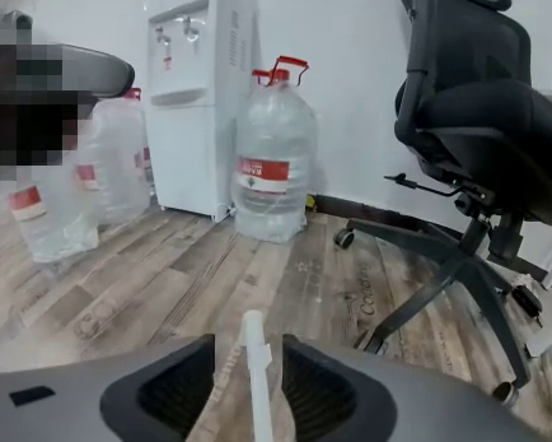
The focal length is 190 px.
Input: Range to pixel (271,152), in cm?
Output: Pixel (271,152) sits about 51.5 cm away.
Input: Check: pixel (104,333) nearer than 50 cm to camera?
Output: Yes.
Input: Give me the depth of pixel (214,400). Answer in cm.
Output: About 20.9 cm.
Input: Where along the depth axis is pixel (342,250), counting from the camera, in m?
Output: 0.606 m from the camera.
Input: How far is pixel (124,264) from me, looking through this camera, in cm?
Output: Approximately 42.1 cm.
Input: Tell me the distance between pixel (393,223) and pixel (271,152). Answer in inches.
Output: Roughly 24.0 in in a straight line.
